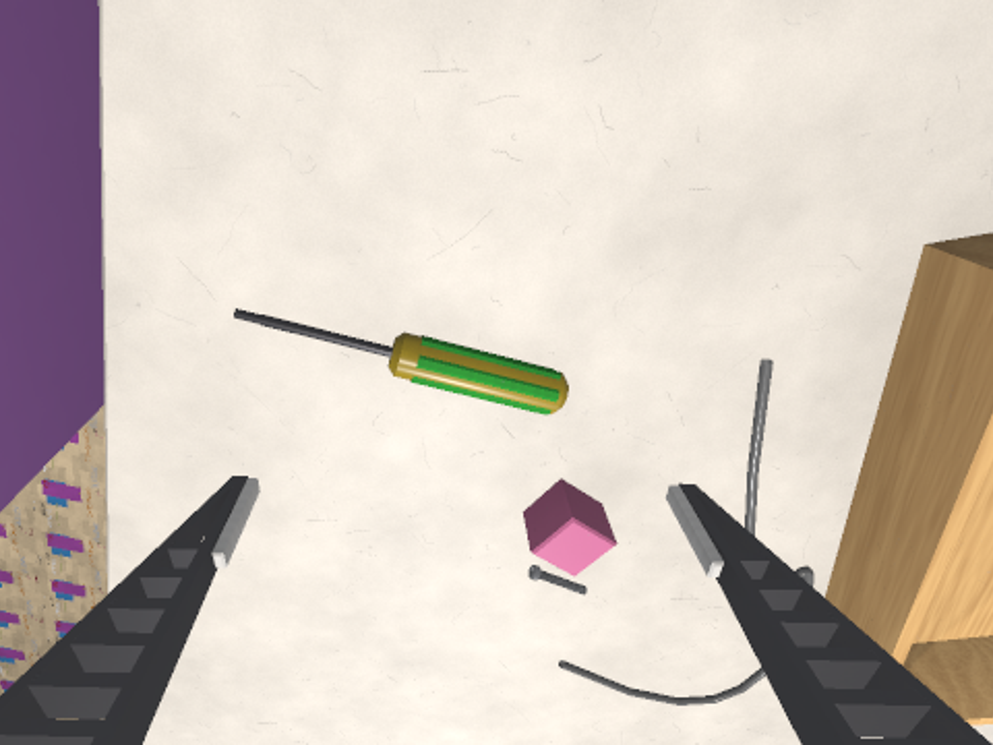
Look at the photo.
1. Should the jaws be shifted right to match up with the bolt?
yes
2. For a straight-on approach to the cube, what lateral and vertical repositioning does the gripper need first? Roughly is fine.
right by 5 centimeters; down by 9 centimeters
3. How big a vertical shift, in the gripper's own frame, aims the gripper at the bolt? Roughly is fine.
down by 15 centimeters
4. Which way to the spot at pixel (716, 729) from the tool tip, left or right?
right
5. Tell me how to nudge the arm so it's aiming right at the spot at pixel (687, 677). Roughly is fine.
right by 16 centimeters; down by 25 centimeters
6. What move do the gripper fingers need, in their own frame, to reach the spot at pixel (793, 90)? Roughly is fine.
right by 11 centimeters; up by 8 centimeters; forward by 10 centimeters
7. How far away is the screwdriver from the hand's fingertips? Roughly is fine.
9 centimeters
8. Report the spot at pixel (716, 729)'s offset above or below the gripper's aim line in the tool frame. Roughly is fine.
down by 32 centimeters
